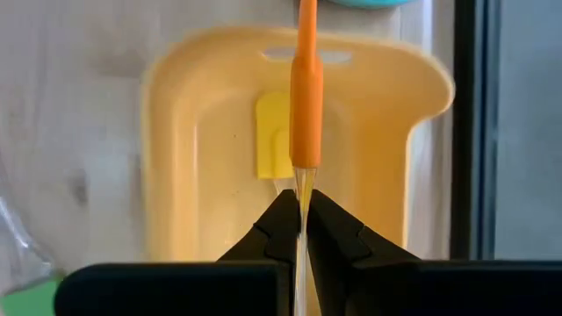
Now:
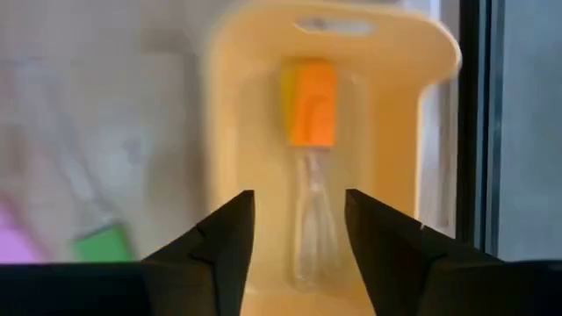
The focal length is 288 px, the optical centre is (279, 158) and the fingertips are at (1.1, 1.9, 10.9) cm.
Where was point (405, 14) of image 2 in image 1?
[391, 48]
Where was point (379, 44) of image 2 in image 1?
[364, 75]
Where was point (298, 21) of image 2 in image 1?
[263, 49]
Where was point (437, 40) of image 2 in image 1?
[428, 76]
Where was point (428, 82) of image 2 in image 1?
[419, 119]
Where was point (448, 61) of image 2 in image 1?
[441, 100]
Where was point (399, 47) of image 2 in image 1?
[387, 80]
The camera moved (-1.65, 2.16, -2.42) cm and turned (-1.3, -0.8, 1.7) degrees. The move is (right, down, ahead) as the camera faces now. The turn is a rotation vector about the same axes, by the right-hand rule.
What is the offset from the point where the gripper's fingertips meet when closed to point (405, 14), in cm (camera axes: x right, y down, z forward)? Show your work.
In image 1: (391, 48)
Lens distortion: small
With the camera's turn undone = (391, 48) rotated by (1.3, 0.8, -1.7) degrees = (393, 36)
Parallax in y = 36 - 14 = 22 px
Pixels from centre = 36 - 158 = -122 px
Depth = (focal length * move down - pixels from centre * move ahead) / parallax = (288 * 2.16 - (-122) * (-2.42)) / 22 = (622.08 - 295.24) / 22 = 326.84 / 22 = 14.9 cm
Right of the camera: about 6.6 cm
Down from the camera: about -7.6 cm
Offset = (right, down, depth) - fingertips = (6.6, -7.6, 14.9) - (1.1, 1.9, 10.9) = (5.5, -9.5, 4.0) cm
Between the fingers? no
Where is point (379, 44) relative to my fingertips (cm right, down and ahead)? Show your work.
In image 1: (364, 75)
Lens distortion: small
With the camera's turn undone = (364, 75) rotated by (1.3, 0.8, -1.7) degrees = (366, 65)
Parallax in y = 65 - 44 = 21 px
Pixels from centre = 65 - 158 = -93 px
Depth = (focal length * move down - pixels from centre * move ahead) / parallax = (288 * 2.16 - (-93) * (-2.42)) / 21 = (622.08 - 225.06) / 21 = 397.02 / 21 = 18.9 cm
Right of the camera: about 6.7 cm
Down from the camera: about -7.6 cm
Offset = (right, down, depth) - fingertips = (6.7, -7.6, 18.9) - (1.1, 1.9, 10.9) = (5.6, -9.5, 8.0) cm
Between the fingers? no
